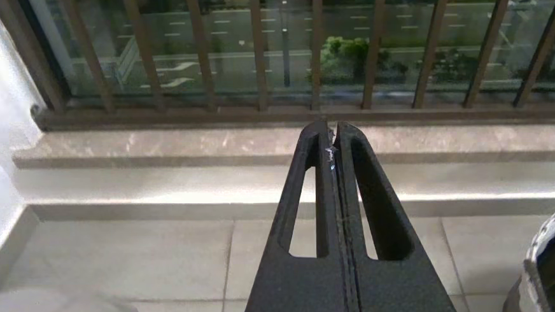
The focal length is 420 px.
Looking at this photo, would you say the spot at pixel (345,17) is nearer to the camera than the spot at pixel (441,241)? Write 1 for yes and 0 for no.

1

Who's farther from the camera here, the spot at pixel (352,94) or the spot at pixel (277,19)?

Probably the spot at pixel (352,94).

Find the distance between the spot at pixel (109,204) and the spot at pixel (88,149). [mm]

~207 mm

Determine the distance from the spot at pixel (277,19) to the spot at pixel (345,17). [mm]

Just about 150 mm.

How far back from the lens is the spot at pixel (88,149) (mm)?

1051 mm, roughly.

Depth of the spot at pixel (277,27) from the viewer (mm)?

I'd estimate 925 mm.

